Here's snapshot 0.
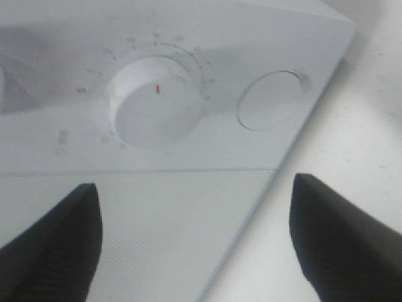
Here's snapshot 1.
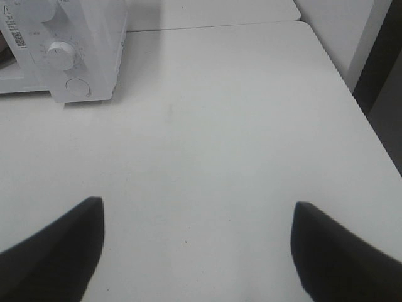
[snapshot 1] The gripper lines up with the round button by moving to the left.
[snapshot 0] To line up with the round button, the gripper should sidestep right.
